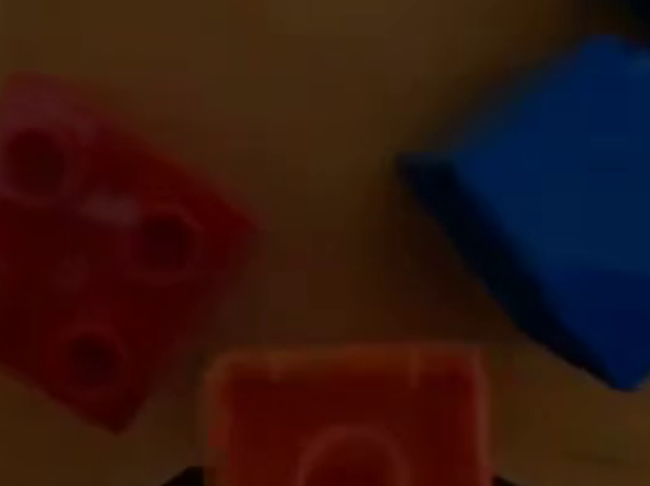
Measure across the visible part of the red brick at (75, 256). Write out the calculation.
Real size ≈ 3.2 cm
Opposite edges: (6, 369), (146, 141)
Apparent size = sqrt((146 - 6)^2 + (369 - 141)^2) = 268 px
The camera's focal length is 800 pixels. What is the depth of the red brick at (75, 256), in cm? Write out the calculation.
Distance from the camera = focal length * real size / apparent size = 800 * 3.2 / 268 = 9.6 cm
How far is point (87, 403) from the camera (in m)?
0.096
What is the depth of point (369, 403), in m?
0.080
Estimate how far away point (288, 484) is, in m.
0.080
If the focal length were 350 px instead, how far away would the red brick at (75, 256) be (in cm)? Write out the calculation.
Distance from the camera = focal length * real size / apparent size = 350 * 3.2 / 268 = 4.2 cm
